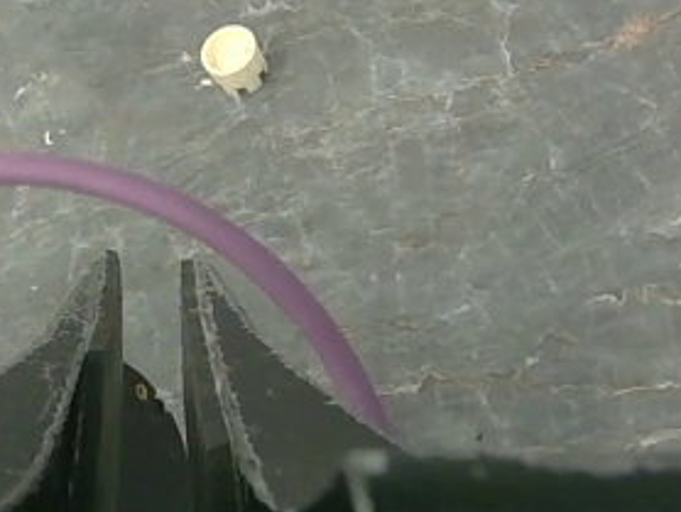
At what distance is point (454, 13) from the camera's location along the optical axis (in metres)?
0.533

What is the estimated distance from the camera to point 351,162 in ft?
1.685

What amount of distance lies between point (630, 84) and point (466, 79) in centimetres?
7.8

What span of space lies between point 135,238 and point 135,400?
0.300 metres

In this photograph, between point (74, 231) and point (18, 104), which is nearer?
point (74, 231)

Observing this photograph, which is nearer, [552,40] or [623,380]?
[623,380]

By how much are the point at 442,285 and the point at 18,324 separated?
235 mm

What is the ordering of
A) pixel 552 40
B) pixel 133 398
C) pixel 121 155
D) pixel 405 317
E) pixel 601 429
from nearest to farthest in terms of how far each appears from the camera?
1. pixel 133 398
2. pixel 601 429
3. pixel 405 317
4. pixel 552 40
5. pixel 121 155

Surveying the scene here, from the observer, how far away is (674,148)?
1.556ft

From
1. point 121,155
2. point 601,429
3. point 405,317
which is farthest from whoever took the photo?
point 121,155

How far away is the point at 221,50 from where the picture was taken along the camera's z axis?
533mm

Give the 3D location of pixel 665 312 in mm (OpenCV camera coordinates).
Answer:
(137, 23, 448)

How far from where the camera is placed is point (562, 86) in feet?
1.639

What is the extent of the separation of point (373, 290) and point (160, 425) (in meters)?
0.246

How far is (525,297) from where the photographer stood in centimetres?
46.4

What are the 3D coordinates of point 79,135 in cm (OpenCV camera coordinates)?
(-15.9, -7.3, 56.7)

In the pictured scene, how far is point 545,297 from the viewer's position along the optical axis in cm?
46.2

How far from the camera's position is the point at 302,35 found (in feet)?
1.813

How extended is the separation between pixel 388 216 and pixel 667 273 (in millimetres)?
128

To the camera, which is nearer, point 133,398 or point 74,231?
point 133,398

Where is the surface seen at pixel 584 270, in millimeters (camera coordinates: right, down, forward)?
(108, 5, 462)

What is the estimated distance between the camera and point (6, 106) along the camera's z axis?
584 mm
